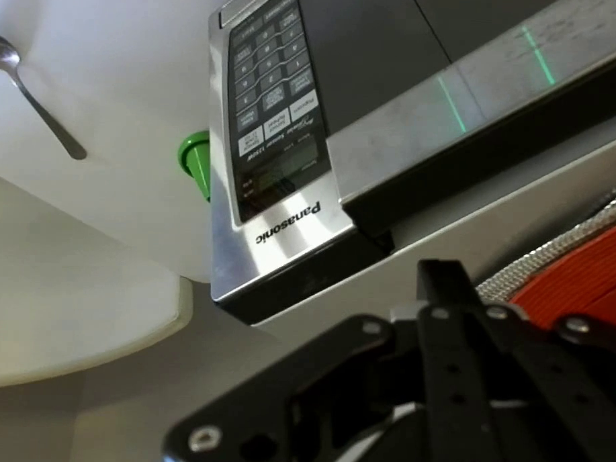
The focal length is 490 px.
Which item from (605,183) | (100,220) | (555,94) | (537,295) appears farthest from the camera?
(100,220)

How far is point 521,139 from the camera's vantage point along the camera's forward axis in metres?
0.19

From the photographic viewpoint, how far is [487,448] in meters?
0.07

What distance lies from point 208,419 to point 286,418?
0.046 ft

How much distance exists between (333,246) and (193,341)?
2.854 feet

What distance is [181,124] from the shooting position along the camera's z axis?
531 millimetres

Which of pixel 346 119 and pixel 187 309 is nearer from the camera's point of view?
pixel 346 119

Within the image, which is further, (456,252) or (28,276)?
(28,276)

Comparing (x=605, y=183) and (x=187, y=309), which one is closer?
(x=605, y=183)

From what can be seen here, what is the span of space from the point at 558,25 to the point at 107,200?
0.54 metres

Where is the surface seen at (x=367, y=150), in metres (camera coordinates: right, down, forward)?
(0.026, -0.035, 0.210)

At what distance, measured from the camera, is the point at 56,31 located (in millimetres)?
446

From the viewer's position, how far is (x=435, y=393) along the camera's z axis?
3.47 inches

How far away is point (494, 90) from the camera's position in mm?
186

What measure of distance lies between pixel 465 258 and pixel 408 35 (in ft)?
0.38

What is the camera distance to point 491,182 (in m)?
0.20

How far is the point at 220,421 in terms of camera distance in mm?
91

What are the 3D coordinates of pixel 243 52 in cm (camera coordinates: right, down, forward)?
(-4.5, -12.7, 35.4)

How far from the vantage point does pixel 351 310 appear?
267 mm

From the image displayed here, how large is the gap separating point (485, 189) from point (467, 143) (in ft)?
0.10

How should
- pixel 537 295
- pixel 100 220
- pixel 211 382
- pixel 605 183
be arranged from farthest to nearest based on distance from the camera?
pixel 211 382, pixel 100 220, pixel 537 295, pixel 605 183

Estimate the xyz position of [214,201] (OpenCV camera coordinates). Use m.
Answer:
(-0.054, -0.018, 0.298)

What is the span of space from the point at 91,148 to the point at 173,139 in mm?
85
